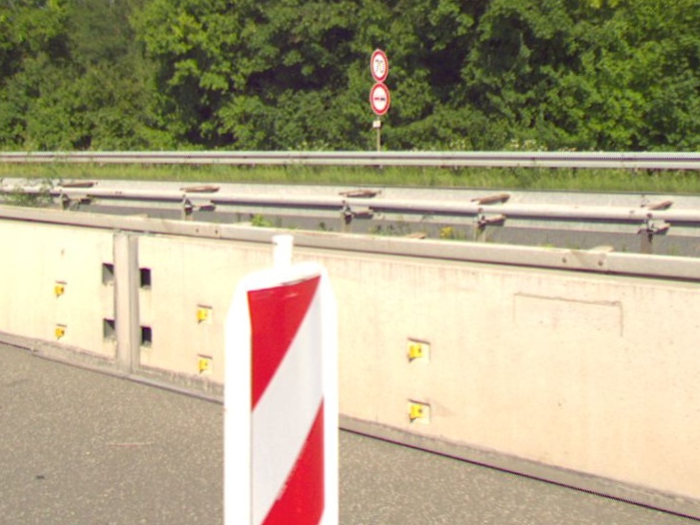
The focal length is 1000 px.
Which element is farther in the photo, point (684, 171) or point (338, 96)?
point (338, 96)

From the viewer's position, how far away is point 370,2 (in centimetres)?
2598

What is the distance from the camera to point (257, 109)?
2898 cm

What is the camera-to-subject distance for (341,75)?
95.6ft

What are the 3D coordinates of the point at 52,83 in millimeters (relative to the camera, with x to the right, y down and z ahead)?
(-11392, -6576, 36922)

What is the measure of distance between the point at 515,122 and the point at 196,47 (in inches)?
424

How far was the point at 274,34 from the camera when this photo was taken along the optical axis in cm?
2814

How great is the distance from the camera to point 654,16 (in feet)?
76.9

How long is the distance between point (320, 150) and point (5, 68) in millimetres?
18195

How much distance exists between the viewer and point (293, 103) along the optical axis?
2891 centimetres

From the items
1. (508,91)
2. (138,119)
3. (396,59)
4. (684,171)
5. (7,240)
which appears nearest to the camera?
(7,240)

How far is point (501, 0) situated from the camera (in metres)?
22.4

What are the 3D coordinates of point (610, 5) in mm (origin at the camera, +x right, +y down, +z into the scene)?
(5977, -5755, 23058)

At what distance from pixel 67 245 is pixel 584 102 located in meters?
18.8

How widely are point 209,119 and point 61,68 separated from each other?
10.1m

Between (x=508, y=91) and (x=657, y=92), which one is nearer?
(x=657, y=92)

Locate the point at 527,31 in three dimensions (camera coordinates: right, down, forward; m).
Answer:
(4.29, -5.47, 24.31)

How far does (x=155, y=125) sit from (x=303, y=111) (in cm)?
815

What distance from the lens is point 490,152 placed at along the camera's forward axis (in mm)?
21795

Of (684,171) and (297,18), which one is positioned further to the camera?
(297,18)

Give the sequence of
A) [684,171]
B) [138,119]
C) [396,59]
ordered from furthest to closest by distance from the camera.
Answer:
[138,119], [396,59], [684,171]

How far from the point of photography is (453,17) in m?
24.6

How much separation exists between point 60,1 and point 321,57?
16.8m
